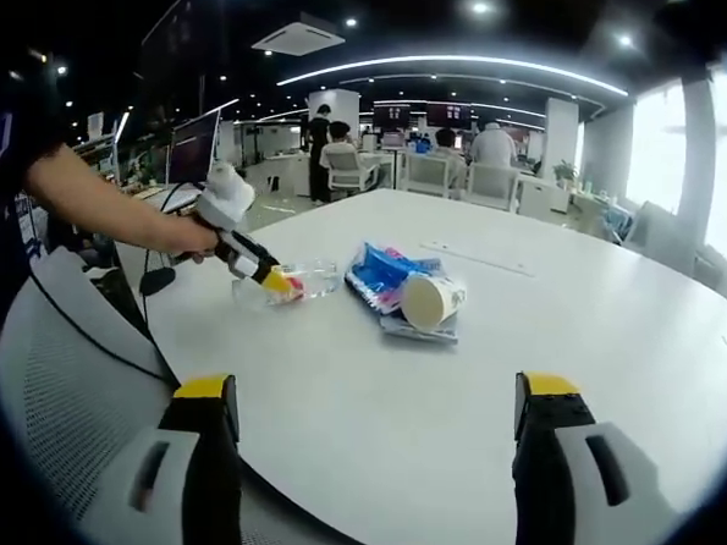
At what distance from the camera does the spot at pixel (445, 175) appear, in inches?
92.0

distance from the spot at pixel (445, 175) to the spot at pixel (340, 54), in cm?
339.6

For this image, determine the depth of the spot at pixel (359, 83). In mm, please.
4868

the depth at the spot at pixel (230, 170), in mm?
271

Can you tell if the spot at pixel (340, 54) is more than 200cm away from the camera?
Yes.

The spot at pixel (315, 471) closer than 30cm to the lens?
Yes.

